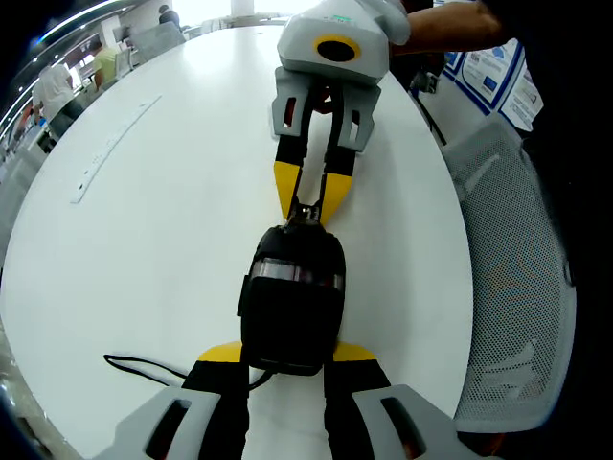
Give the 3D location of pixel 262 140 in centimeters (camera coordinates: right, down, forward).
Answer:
(-4.1, -13.1, 23.4)

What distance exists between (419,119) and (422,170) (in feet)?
0.573

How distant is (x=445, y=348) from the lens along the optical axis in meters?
0.148

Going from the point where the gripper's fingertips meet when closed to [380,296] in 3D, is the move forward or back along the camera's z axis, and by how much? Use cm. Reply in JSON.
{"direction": "forward", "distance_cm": 5.3}

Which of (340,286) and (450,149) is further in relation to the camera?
(450,149)

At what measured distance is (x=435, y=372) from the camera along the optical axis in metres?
0.138

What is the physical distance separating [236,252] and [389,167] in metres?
0.211

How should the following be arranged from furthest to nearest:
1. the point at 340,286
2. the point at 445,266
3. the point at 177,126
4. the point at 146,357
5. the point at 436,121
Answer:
the point at 436,121 → the point at 177,126 → the point at 445,266 → the point at 146,357 → the point at 340,286

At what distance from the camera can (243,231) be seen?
0.186m

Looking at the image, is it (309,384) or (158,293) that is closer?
(309,384)

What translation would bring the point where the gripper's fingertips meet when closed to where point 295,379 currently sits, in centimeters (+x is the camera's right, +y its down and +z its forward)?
(-0.3, 5.3, 2.4)

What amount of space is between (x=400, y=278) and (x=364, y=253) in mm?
45

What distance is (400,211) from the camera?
0.204m

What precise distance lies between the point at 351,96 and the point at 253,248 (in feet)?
0.518

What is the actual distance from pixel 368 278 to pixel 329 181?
0.092 metres

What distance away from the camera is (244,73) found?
1.097 feet

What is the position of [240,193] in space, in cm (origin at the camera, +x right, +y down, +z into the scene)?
(-5.6, -5.2, 20.2)

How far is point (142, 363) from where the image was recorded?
129mm

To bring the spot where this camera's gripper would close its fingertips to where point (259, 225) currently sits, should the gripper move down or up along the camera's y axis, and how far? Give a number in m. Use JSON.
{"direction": "up", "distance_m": 0.075}

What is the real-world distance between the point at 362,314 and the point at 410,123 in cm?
34.9

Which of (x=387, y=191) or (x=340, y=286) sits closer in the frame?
(x=340, y=286)

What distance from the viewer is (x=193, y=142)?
23.3 cm

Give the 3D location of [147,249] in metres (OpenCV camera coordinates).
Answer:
(-0.156, 0.007, 0.173)

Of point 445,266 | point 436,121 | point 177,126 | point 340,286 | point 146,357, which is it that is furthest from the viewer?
point 436,121

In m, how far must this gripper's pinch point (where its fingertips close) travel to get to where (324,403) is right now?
0.081

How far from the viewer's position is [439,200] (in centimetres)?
21.6

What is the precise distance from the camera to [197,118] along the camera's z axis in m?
0.257
